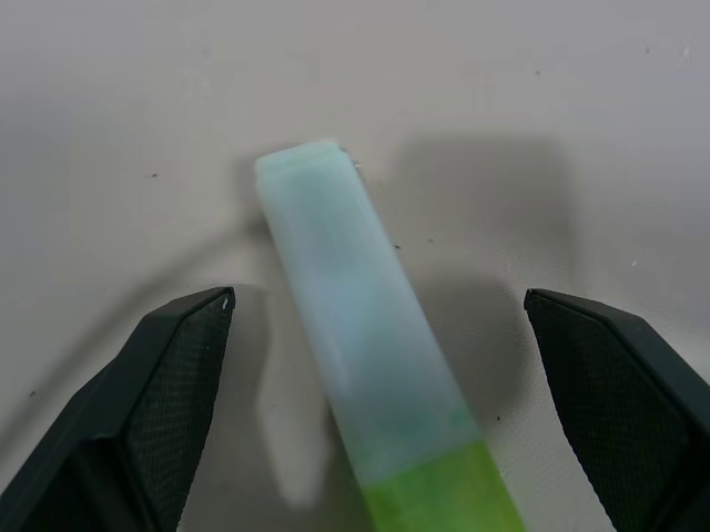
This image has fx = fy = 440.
viewer distance to the green highlighter at (371, 366):
0.08 m
the point at (261, 152) depth (from camera):
0.11 m
the point at (233, 277) vs the point at (143, 478) farther:
the point at (233, 277)
measured depth of the point at (254, 192):
0.11 m
lens-to-point at (574, 196) distance:
0.11 m
depth of the point at (251, 248):
0.11 m
sensor-to-point at (634, 282) distance:
0.11 m
3D dist the green highlighter at (371, 366) to the point at (261, 152):
0.06 m
